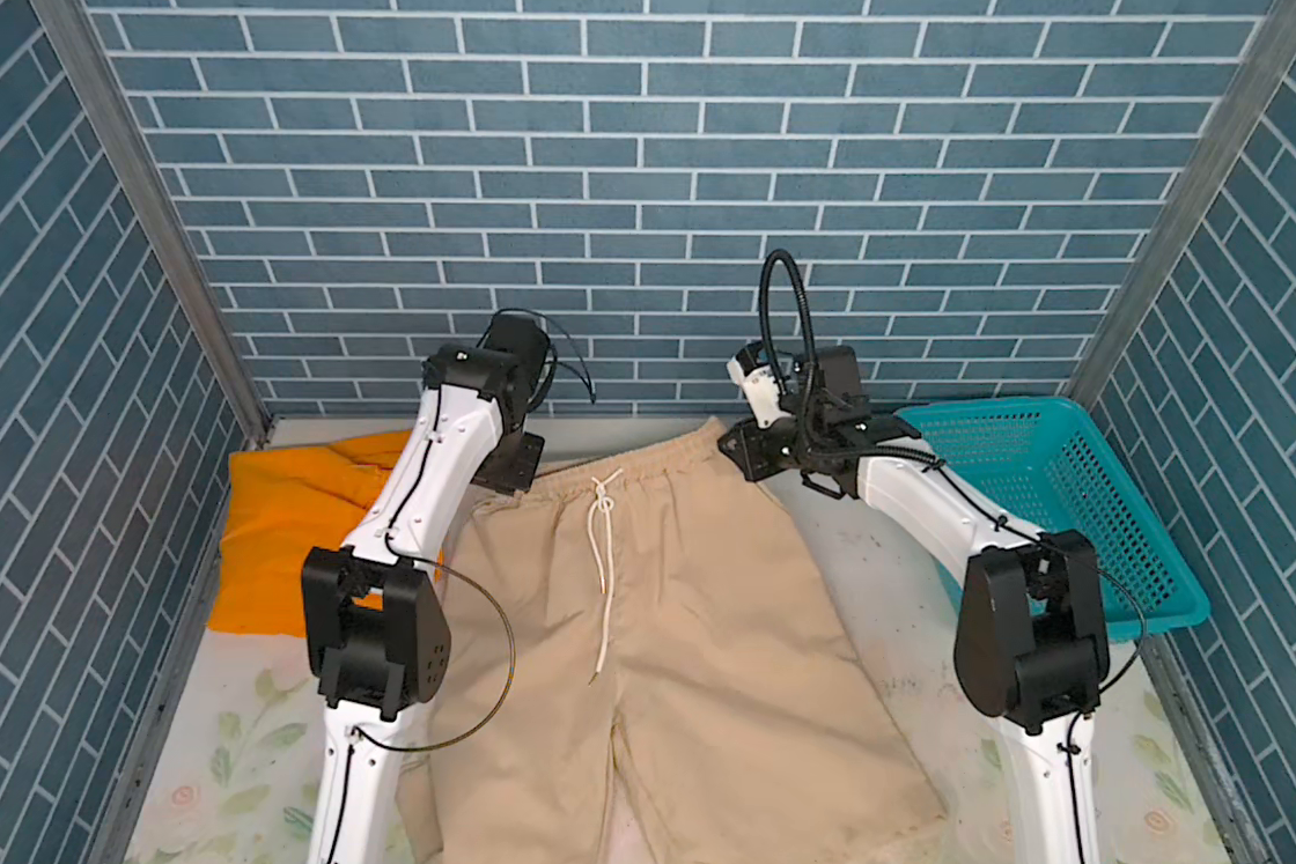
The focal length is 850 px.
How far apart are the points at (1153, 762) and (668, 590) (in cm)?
55.6
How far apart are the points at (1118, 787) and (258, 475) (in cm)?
108.3
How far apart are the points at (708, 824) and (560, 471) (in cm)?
42.2
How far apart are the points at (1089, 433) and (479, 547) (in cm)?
79.6
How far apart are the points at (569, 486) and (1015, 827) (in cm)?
58.3
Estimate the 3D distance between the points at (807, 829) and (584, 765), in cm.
23.6
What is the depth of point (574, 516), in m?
1.02
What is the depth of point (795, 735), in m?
0.92
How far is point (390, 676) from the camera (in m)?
0.64
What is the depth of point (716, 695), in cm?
95.7
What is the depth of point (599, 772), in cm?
88.3
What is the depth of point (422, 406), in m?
0.72
